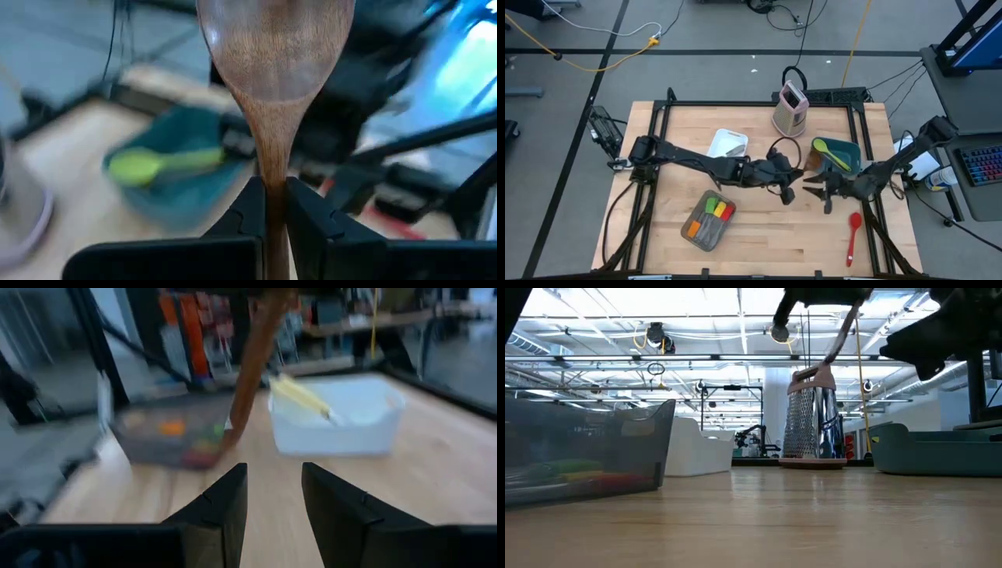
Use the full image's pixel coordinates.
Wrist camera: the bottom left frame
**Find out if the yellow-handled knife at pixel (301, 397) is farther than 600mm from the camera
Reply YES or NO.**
NO

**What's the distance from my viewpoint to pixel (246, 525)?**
~297mm

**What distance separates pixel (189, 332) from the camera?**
~2311mm

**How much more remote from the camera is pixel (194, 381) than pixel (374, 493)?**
~348mm

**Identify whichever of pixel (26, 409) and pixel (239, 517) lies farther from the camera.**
pixel (26, 409)

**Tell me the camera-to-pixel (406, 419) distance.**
~472mm

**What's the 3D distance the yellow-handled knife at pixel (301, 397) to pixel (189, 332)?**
~2145mm

